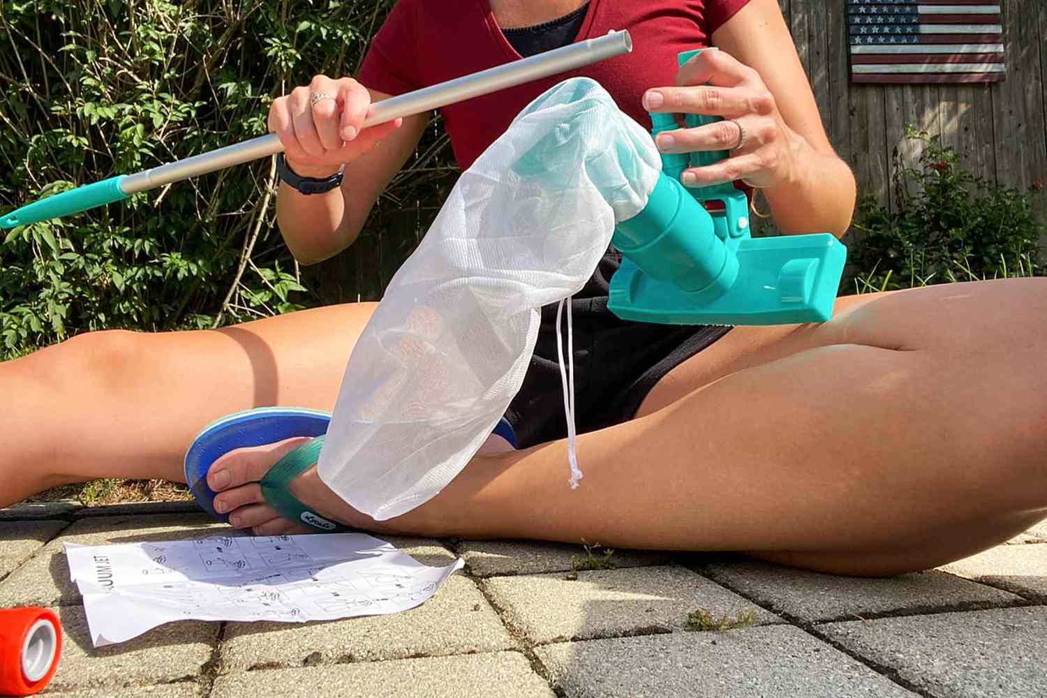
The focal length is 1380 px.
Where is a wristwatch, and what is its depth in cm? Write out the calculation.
Pixel: (307, 181)
Opposite edges: (276, 171), (337, 186)
Apparent size = sqrt((337 - 276)^2 + (186 - 171)^2) = 63 px
True size ≈ 5.3 cm
Distance = focal length * true size / apparent size = 1380 * 5.3 / 63 = 116.1 cm
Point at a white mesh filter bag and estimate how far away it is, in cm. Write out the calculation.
Pixel: (481, 295)
Opposite edges: (350, 502), (611, 98)
Apparent size = sqrt((611 - 350)^2 + (502 - 98)^2) = 481 px
True size ≈ 29.6 cm
Distance = focal length * true size / apparent size = 1380 * 29.6 / 481 = 84.9 cm
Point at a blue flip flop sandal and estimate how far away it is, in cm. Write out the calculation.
Pixel: (283, 470)
Opposite edges: (186, 461), (515, 442)
Apparent size = sqrt((515 - 186)^2 + (461 - 442)^2) = 330 px
True size ≈ 26.2 cm
Distance = focal length * true size / apparent size = 1380 * 26.2 / 330 = 109.6 cm
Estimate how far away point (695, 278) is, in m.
0.906
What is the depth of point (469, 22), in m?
1.203
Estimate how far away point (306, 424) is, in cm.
111.7
